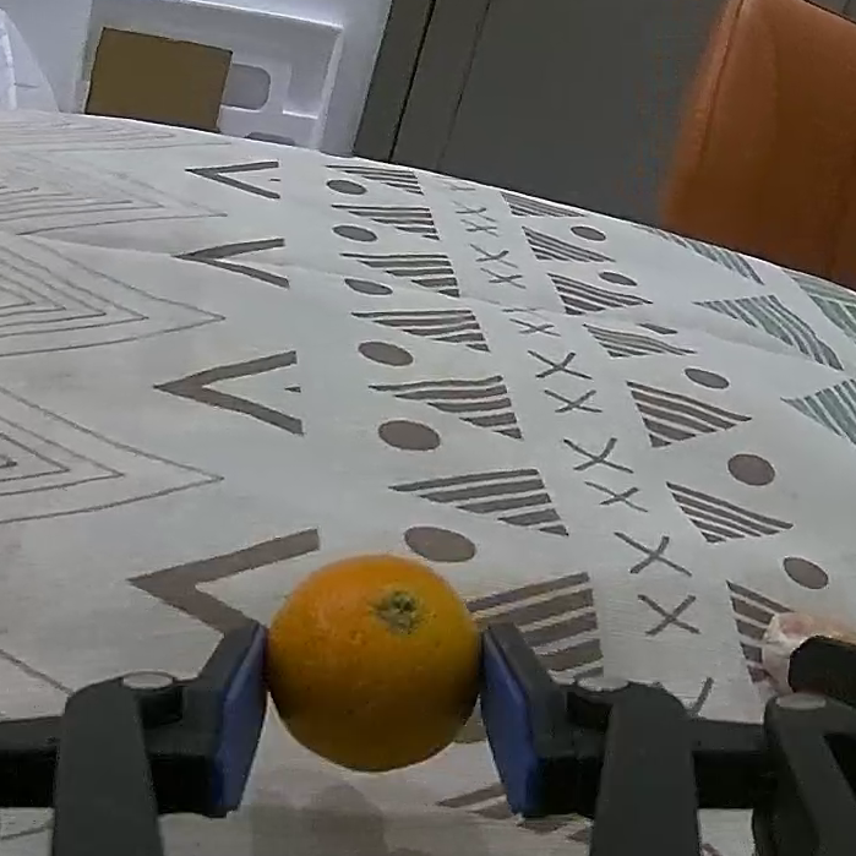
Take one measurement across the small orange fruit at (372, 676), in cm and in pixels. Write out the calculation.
Real span ≈ 3.5 cm
Endpoints: (372, 555), (372, 770)
Span in pixels = 770 − 555 = 215 px
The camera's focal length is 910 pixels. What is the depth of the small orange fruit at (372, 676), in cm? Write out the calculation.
Depth = focal length × real span ÷ span in pixels = 910 × 3.5 ÷ 215 = 14.8 cm
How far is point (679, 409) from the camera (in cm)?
31.6
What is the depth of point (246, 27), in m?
1.502
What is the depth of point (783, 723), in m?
0.091
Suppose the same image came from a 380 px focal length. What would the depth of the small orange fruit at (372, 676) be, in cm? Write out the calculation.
Depth = focal length × real span ÷ span in pixels = 380 × 3.5 ÷ 215 = 6.2 cm
